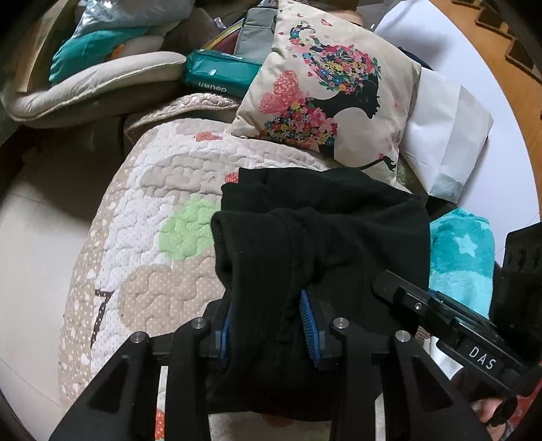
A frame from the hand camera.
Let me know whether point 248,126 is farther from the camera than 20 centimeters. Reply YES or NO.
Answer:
YES
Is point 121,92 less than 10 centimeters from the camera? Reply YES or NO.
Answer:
NO
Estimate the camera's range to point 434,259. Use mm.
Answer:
314 millimeters
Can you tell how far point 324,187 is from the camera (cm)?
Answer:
16.0 centimeters
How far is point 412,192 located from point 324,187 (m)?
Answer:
0.515 meters
